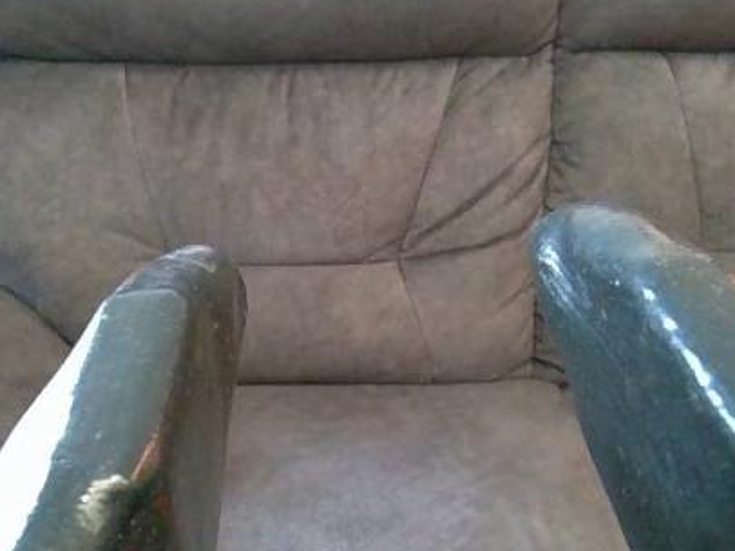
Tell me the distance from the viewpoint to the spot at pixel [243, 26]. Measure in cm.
Its depth is about 65 cm.
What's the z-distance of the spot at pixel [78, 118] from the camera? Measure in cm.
Estimated at 66 cm.
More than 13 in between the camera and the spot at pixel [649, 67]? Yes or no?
yes
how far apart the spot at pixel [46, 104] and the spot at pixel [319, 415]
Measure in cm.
My estimate is 38 cm.
